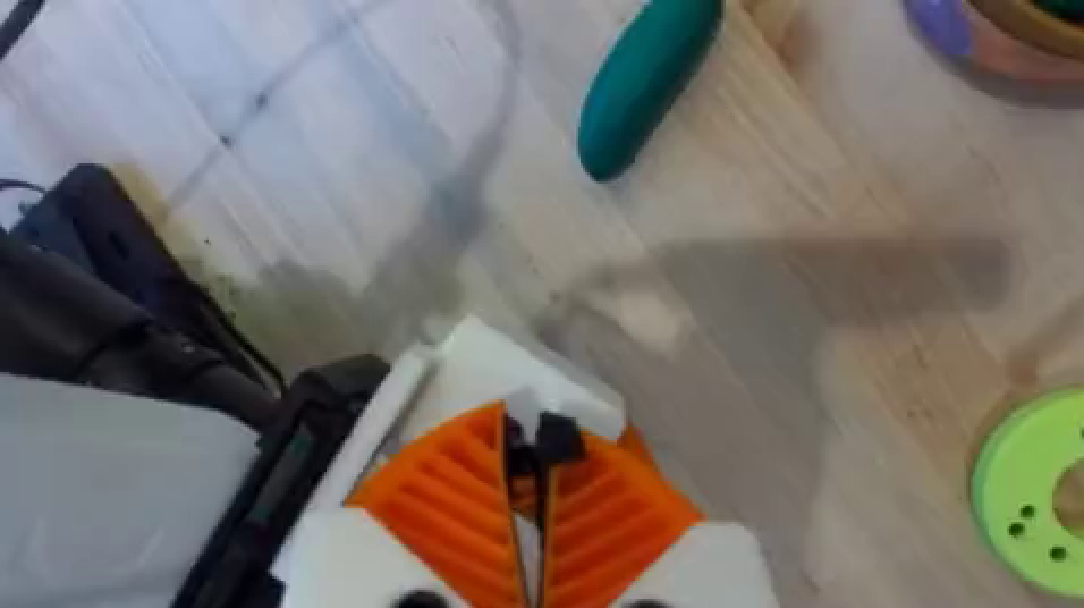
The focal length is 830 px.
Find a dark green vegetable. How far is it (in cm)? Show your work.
Location: (645, 80)
Endpoints: (607, 55), (674, 101)
Size in pixels = sqrt((674 - 607)**2 + (101 - 55)**2) = 81 px
Physical size ~ 3.4 cm
Distance from the camera = focal length * physical size / size in pixels = 830 * 3.4 / 81 = 34.8 cm
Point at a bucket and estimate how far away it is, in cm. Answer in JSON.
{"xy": [1076, 35], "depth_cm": 24.9}
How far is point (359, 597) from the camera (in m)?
0.140
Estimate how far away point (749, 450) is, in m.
0.383
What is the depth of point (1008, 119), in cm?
34.2
